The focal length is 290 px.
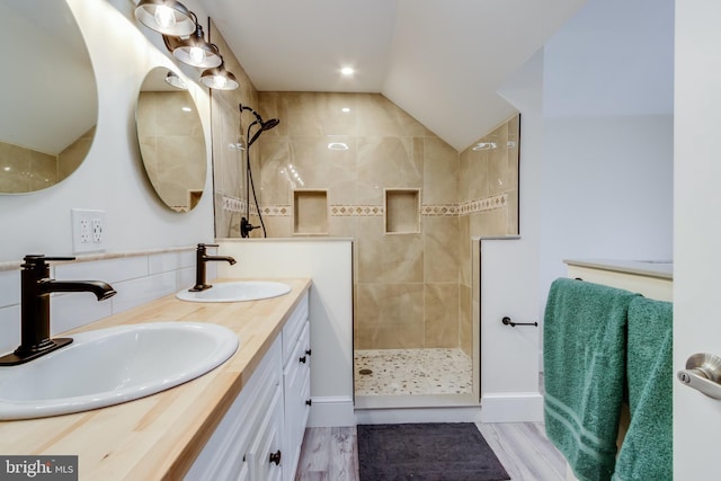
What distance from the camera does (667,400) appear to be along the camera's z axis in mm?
585

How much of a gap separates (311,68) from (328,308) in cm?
182

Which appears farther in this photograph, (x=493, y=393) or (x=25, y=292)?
(x=493, y=393)

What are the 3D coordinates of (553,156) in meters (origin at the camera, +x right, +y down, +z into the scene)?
(1.53, -0.67, 2.33)

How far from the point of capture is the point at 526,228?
1.76 m

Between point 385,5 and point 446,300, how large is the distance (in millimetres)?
2261

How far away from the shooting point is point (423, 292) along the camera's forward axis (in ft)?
8.90

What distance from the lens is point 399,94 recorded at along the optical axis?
2463mm

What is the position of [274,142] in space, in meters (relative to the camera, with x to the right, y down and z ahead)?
(-0.76, -0.87, 2.59)

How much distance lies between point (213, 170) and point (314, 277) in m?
0.85

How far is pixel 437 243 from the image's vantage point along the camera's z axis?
107 inches

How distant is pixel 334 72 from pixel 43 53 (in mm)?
1900

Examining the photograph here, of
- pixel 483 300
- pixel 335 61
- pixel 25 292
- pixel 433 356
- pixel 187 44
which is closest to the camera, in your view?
pixel 25 292

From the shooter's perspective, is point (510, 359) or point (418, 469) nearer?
point (418, 469)

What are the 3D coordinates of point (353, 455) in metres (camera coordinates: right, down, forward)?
(-0.04, 1.11, 1.52)

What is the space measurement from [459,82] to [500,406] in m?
2.05

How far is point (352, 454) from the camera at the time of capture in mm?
1526

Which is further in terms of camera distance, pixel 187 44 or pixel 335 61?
pixel 335 61

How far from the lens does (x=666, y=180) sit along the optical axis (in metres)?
2.32

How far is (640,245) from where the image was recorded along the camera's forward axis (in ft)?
7.70

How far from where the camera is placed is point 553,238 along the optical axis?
7.63 ft

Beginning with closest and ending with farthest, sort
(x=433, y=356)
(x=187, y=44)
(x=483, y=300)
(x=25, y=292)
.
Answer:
(x=25, y=292) < (x=187, y=44) < (x=483, y=300) < (x=433, y=356)

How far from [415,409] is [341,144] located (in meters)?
2.13
